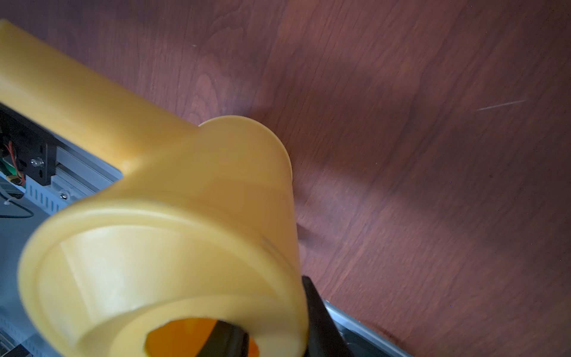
The camera sees the spot at (56, 148) at a depth of 270 mm.
Looking through the camera, the spot at (503, 128) is about 140 mm away.
A string stretched from the spot at (315, 328) to the spot at (291, 107) would measure 149 mm.
The spot at (291, 107) appears at a camera distance of 174 mm.
By my estimate, the spot at (89, 144) is 81 mm from the camera.
